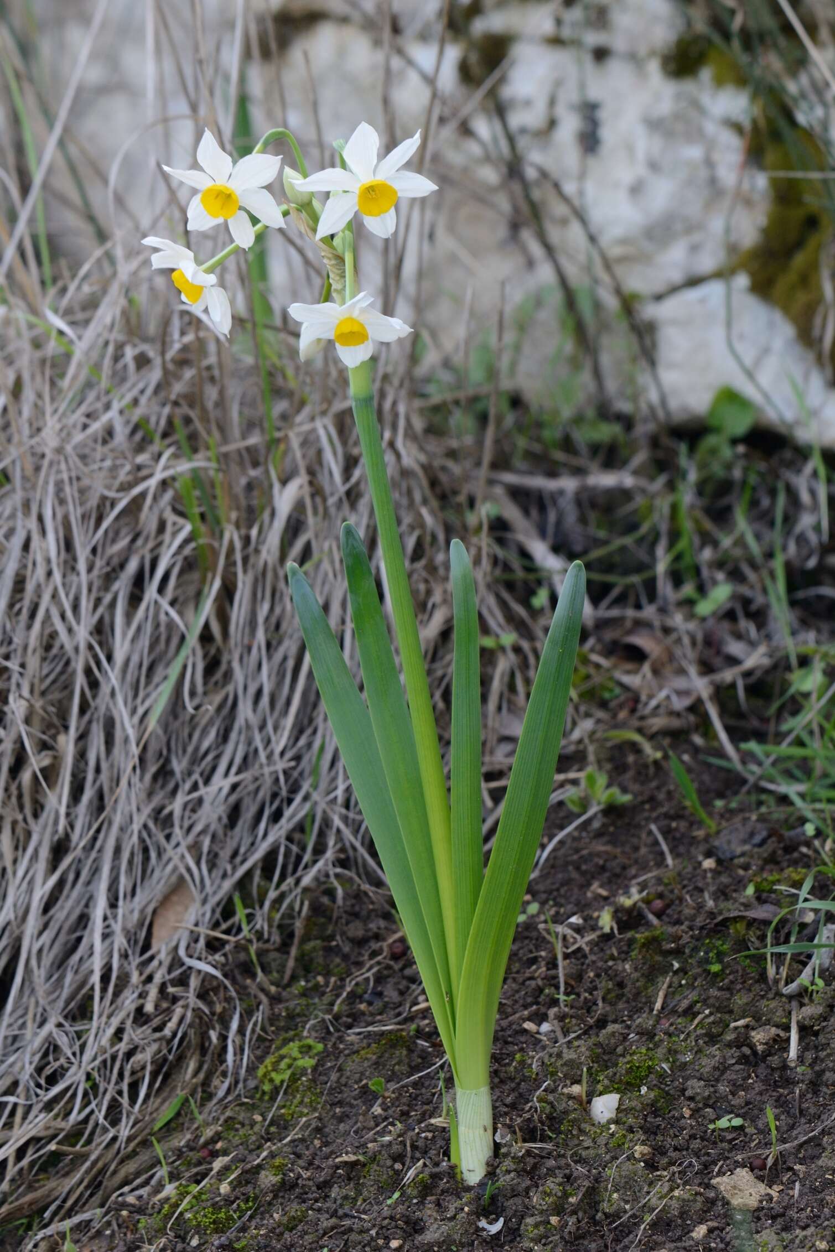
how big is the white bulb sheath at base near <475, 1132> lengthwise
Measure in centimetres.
3.0
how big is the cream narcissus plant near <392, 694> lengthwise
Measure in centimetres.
33.4
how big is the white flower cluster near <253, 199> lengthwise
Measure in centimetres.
8.5
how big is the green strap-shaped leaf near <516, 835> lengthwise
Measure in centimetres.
16.4
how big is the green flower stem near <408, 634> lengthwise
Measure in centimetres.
23.4
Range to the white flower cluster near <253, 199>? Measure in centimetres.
44.1
